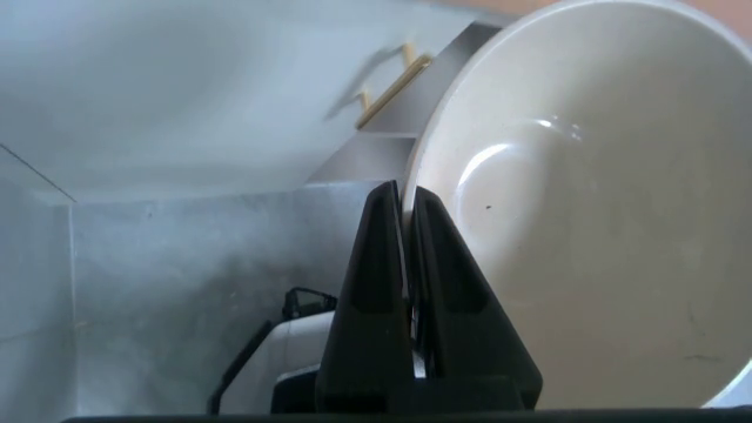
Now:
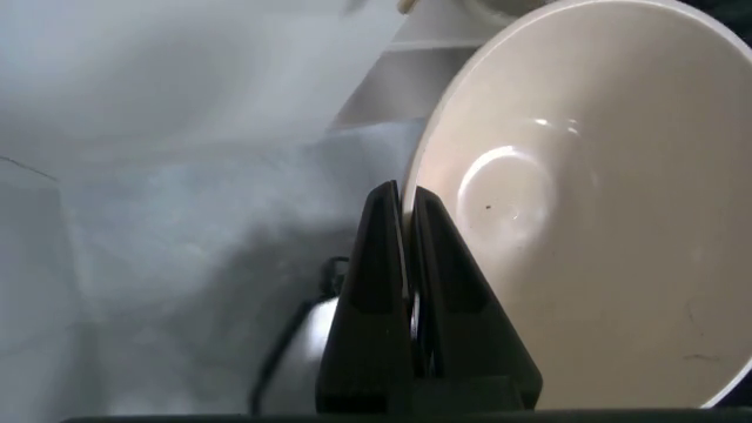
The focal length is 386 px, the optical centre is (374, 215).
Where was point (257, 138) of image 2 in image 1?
[245, 185]
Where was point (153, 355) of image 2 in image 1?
[122, 363]
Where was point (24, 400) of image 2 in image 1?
[21, 382]
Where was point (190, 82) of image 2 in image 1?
[209, 150]
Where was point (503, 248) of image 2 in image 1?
hidden
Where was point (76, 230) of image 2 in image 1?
[74, 245]
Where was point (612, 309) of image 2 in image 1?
hidden
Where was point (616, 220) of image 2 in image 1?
hidden
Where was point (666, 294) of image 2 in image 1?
hidden
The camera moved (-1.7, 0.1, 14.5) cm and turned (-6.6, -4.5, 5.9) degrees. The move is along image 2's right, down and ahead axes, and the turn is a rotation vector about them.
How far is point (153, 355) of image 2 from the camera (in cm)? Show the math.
Same point in image 1: (122, 363)
Lens distortion: small
Corrected for the turn = (122, 363) rotated by (6.6, 4.5, -5.9) degrees = (184, 330)
Parallax in x = 184 - 153 = 31 px
Pixels from centre = 184 - 374 = -190 px
Depth = (focal length * move right - pixels from centre * move ahead) / parallax = (386 * (-1.7) - (-190) * 14.5) / 31 = (-656.2 - (-2755)) / 31 = 2098.8 / 31 = 67.7 cm
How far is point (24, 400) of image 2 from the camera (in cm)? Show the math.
Same point in image 1: (21, 382)
Lens distortion: small
Corrected for the turn = (21, 382) rotated by (6.6, 4.5, -5.9) degrees = (101, 353)
Parallax in x = 101 - 24 = 77 px
Pixels from centre = 101 - 374 = -273 px
Depth = (focal length * move right - pixels from centre * move ahead) / parallax = (386 * (-1.7) - (-273) * 14.5) / 77 = (-656.2 - (-3958.5)) / 77 = 3302.3 / 77 = 42.9 cm
